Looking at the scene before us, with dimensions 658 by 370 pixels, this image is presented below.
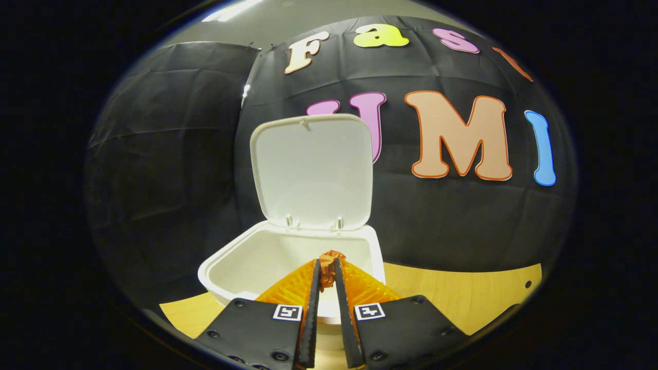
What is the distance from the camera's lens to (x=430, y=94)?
0.341 m

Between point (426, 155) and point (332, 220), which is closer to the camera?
point (332, 220)

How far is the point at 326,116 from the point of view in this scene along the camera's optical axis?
206 mm

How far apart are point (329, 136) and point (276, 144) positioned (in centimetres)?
8.2

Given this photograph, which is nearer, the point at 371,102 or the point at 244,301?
the point at 244,301

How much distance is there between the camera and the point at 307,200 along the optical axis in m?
0.276

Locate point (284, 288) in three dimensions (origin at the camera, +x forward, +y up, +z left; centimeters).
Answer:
(10.0, -6.9, 2.8)

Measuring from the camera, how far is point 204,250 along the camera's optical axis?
678 millimetres

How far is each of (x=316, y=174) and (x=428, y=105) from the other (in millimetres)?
438

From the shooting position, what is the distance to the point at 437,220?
17.09 inches

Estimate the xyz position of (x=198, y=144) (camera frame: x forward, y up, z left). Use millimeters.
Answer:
(598, 309, 608)

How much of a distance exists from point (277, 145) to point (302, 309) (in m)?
0.239

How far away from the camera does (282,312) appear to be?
2.61 inches

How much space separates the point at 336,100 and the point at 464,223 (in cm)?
63.7

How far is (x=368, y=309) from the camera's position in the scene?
0.221ft

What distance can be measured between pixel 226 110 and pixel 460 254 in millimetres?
1275

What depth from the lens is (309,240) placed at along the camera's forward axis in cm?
28.7

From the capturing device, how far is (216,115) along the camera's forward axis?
63.8 cm

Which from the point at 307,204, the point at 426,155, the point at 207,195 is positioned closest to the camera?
the point at 307,204

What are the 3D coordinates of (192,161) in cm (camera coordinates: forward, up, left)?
(59.5, 21.1, 62.8)

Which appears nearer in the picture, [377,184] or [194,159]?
[377,184]

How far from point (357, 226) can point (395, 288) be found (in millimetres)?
285

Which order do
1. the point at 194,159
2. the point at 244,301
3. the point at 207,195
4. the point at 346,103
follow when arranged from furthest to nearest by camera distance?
the point at 207,195
the point at 194,159
the point at 346,103
the point at 244,301
